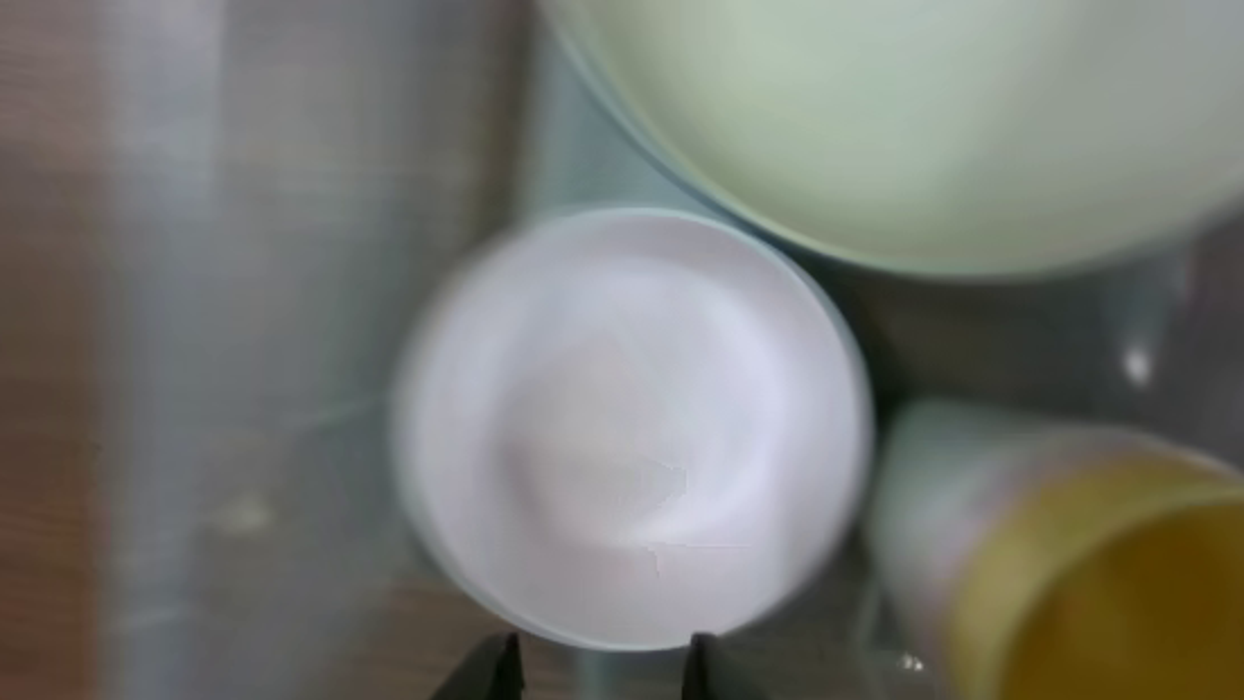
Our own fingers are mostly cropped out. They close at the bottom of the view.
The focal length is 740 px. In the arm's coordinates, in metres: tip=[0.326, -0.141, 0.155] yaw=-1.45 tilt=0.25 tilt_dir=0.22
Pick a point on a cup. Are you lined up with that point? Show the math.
Cup: pixel (1141, 692)
Spot straight below the gripper: (615, 423)
Error right in the picture ~ 0.111 m
Error up in the picture ~ -0.035 m
Picture right, in the arm's axes = (cos(yaw), sin(yaw)) = (cos(-1.45), sin(-1.45)) = (0.121, -0.993)
Picture up, in the arm's axes = (-sin(yaw), cos(yaw)) = (0.993, 0.121)
Move = error right * picture right + error up * picture up = 0.111 * (0.121, -0.993) + (-0.035) * (0.993, 0.121) = (-0.021, -0.114) m
Goal = tip + move = (0.326, -0.141) + (-0.021, -0.114) = (0.305, -0.255) m
Length of the move = sqrt((-0.021)**2 + (-0.114)**2) = 0.116 m
Lined up (within 0.02 m)? 0.116 >= 0.02, so no
